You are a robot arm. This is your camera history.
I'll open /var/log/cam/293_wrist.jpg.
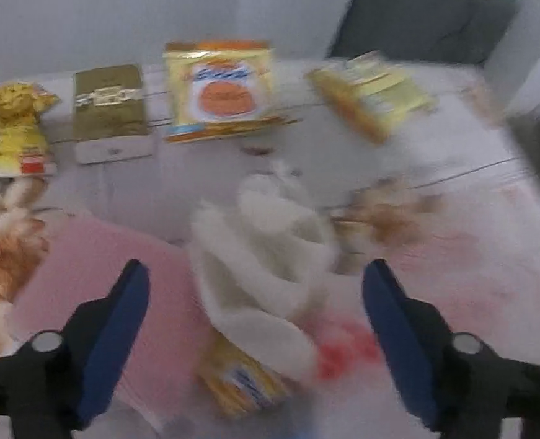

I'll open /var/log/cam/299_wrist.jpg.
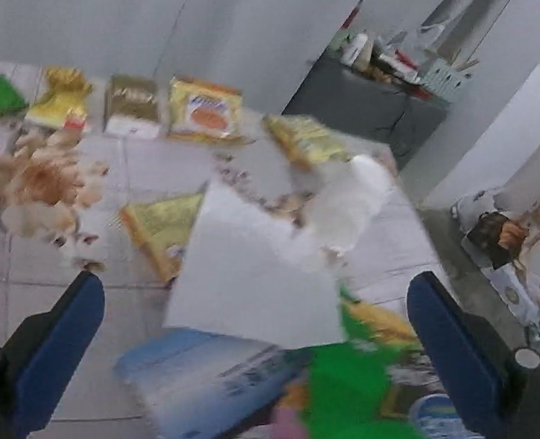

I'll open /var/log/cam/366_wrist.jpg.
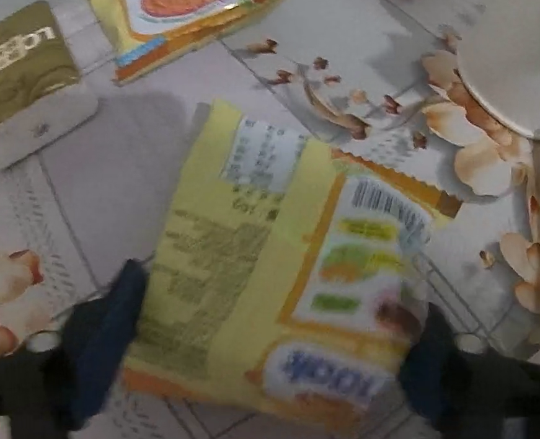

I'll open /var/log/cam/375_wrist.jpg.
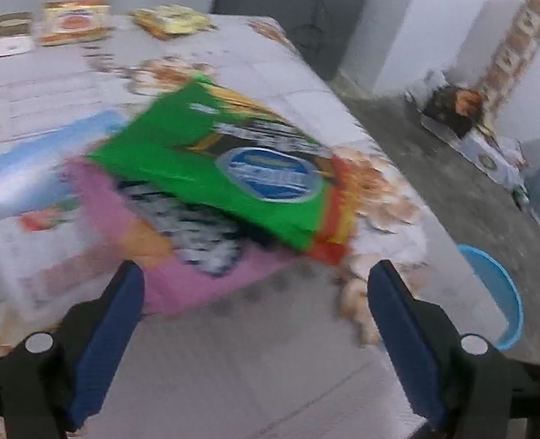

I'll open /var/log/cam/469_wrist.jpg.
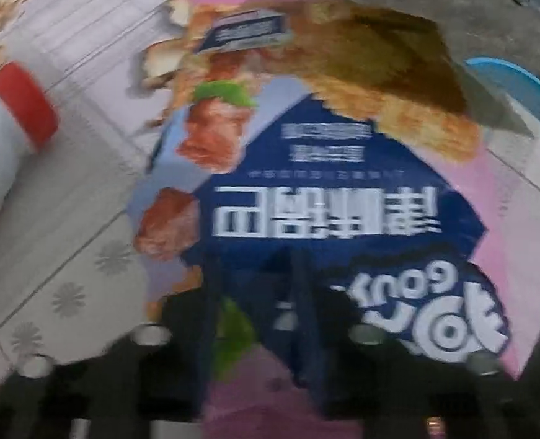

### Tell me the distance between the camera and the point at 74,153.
Roughly 6.1 inches.

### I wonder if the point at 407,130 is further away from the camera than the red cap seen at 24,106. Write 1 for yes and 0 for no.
1

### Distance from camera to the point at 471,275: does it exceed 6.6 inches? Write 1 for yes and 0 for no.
0

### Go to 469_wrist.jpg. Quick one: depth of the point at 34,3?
Roughly 8.6 inches.

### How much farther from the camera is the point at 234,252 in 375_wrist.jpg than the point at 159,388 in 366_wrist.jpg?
3.2 inches.

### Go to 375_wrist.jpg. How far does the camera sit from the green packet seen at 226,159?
Roughly 8.4 inches.

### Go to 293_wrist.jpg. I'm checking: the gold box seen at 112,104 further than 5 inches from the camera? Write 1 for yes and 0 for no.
1

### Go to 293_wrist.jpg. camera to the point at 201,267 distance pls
Roughly 6.7 inches.

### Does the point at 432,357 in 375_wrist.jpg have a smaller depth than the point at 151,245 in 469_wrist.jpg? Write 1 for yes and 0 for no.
1

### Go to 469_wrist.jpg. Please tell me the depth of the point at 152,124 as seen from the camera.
Roughly 6.3 inches.

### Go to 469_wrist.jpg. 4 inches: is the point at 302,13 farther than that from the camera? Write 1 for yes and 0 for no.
1

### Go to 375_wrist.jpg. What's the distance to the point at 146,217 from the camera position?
Roughly 6.9 inches.

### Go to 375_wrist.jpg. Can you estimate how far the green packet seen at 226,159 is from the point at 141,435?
Roughly 6.6 inches.

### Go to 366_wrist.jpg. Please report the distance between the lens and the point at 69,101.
Roughly 5.4 inches.

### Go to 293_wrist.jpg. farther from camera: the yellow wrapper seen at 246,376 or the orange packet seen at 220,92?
The orange packet.

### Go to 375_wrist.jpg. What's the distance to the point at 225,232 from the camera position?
Roughly 7.6 inches.

